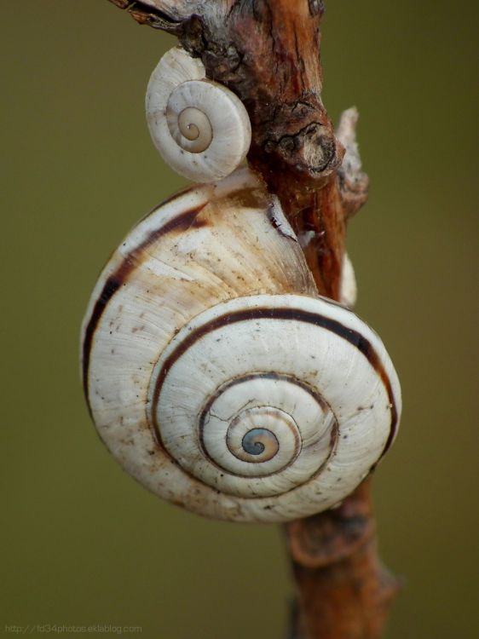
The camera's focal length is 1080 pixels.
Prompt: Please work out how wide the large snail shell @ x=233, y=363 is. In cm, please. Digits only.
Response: 1.8

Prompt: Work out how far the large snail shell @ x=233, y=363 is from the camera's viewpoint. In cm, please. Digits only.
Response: 5.4

